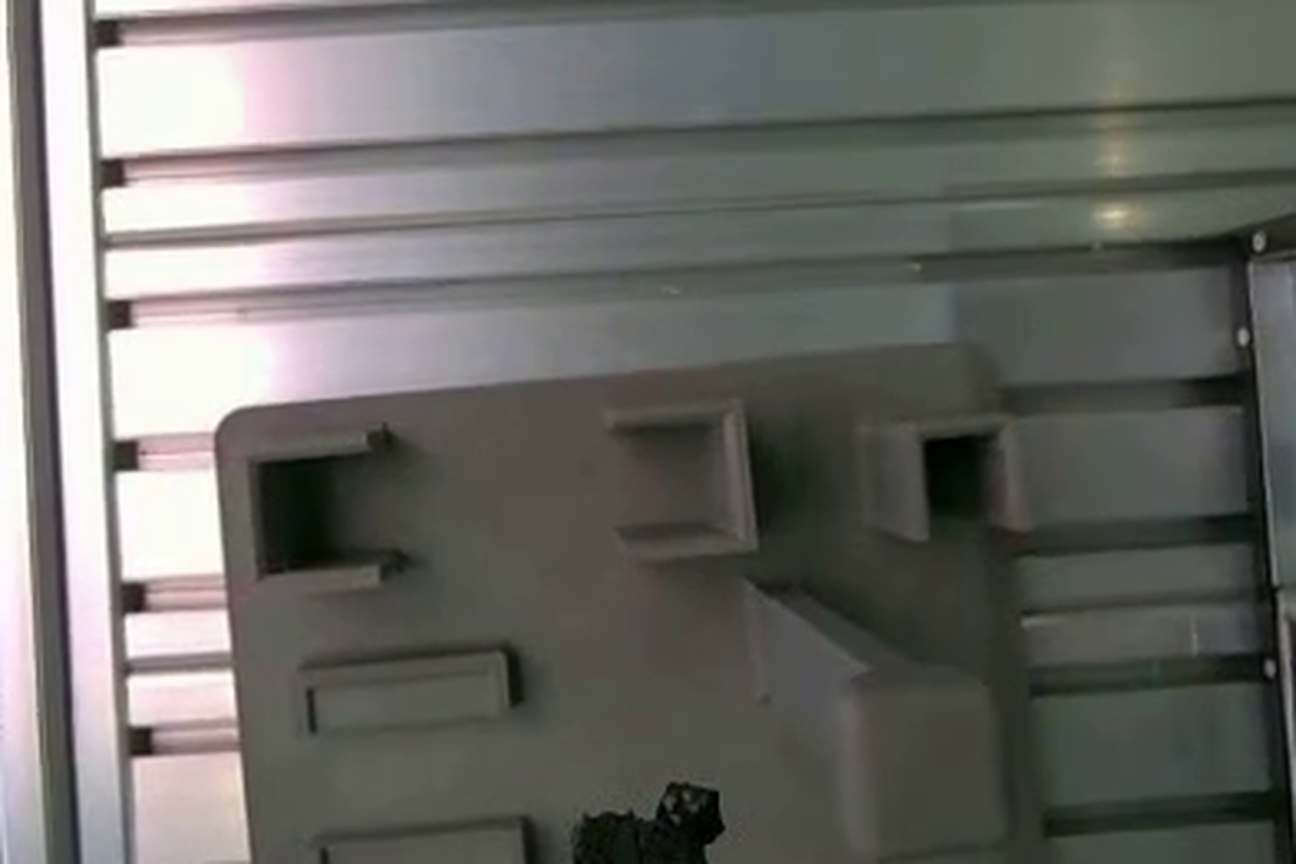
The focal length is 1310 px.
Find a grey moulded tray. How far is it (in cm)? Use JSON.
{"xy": [535, 605], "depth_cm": 35.9}
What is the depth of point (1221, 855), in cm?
36.9
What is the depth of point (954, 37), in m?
0.373
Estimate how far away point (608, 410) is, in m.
0.361
